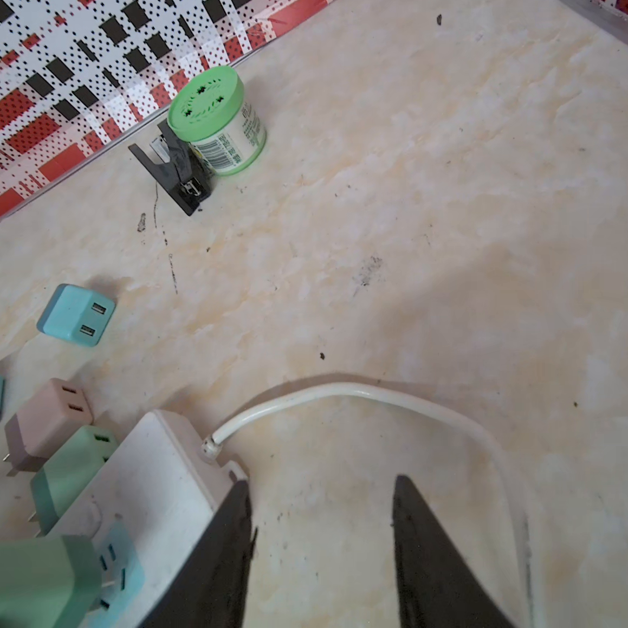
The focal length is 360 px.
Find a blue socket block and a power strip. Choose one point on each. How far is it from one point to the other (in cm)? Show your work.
Blue socket block: at (76, 315), depth ≈ 28.0 cm
Power strip: at (152, 498), depth ≈ 18.5 cm
Offset across the image ≈ 13.1 cm
Depth offset = 28.0 - 18.5 = 9.5 cm
Straight-line distance = √(offset across the image² + depth offset²) = √(13.1² + 9.5²) = 16.2 cm
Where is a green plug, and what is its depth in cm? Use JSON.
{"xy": [29, 583], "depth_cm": 12.4}
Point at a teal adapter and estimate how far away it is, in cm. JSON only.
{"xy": [72, 466], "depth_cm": 21.8}
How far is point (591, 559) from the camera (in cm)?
13.9
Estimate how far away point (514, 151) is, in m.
0.23
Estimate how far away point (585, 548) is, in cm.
14.0
